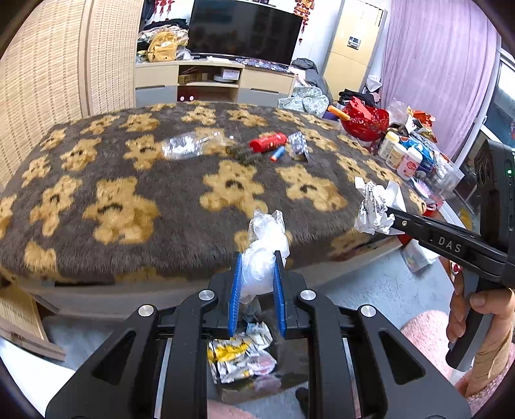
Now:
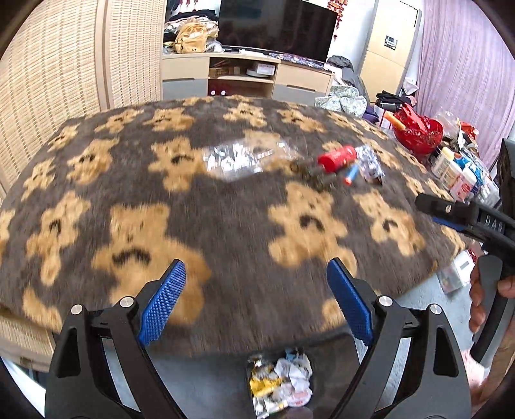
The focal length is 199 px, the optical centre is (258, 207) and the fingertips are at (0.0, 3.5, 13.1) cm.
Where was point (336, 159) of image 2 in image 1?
[262, 142]
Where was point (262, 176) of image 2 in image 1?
[203, 158]
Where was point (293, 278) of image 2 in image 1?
[214, 217]
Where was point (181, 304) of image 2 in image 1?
[139, 232]
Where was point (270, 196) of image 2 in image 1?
[206, 170]
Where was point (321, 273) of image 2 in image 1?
[236, 215]
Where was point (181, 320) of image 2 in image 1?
[137, 241]
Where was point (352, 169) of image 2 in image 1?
[278, 149]
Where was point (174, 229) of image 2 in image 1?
[139, 191]
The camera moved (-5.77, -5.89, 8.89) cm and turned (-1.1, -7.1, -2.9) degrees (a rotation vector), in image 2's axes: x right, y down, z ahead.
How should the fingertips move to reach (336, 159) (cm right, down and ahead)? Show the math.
Match in image 1: (262, 142)
Lens distortion: too large to triangulate
Estimated depth ≈ 28.2 cm
Right of the camera ≈ 11.9 cm
Down from the camera ≈ -7.4 cm
From the fingertips = (right, down, depth) − fingertips = (11.9, -7.4, 28.2) − (0.0, 3.5, 13.1) = (11.9, -10.9, 15.1) cm
Between the fingers? no
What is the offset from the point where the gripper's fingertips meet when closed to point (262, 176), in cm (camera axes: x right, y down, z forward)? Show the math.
Match in image 1: (203, 158)
Lens distortion: too large to triangulate
Estimated depth ≈ 26.1 cm
Right of the camera = (x − centre x) × depth ÷ focal length = (262 − 258) × 26.1 ÷ 199 = 0.5 cm
Down from the camera = (y − centre y) × depth ÷ focal length = (176 − 207) × 26.1 ÷ 199 = -4.1 cm
From the fingertips = (right, down, depth) − fingertips = (0.5, -4.1, 26.1) − (0.0, 3.5, 13.1) = (0.5, -7.6, 13.0) cm
Between the fingers? no
